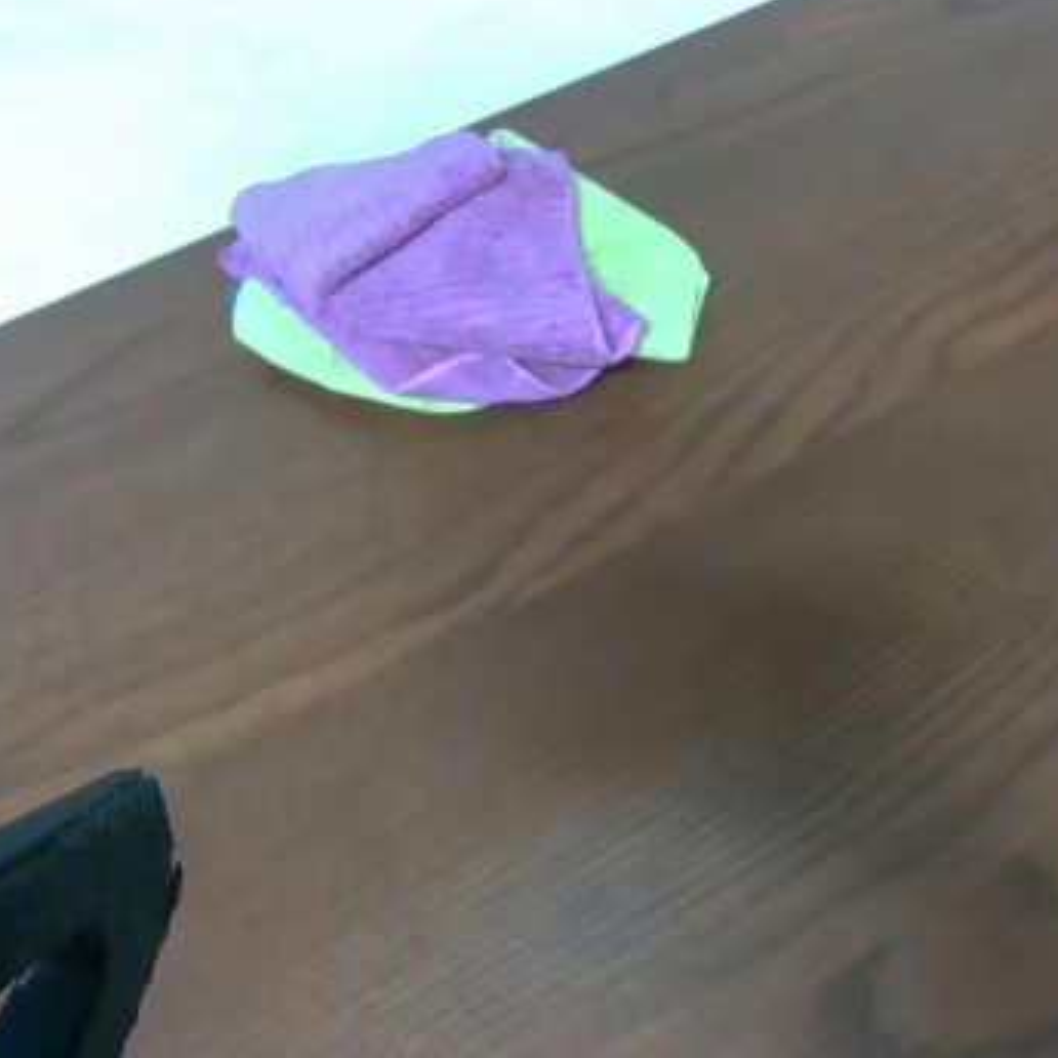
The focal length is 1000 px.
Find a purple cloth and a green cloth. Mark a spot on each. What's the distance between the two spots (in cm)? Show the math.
Purple cloth: pixel (413, 247), depth: about 45.2 cm
Green cloth: pixel (644, 262), depth: about 48.5 cm
Difference in the image plane: about 10.5 cm
Depth difference = 48.5 - 45.2 = 3.3 cm
Straight-line distance = sqrt(difference in the image plane^2 + depth difference^2) = sqrt(10.5^2 + 3.3^2) = 11.0 cm
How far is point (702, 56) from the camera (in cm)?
65.1
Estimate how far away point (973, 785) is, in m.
0.338
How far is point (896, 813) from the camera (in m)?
0.336
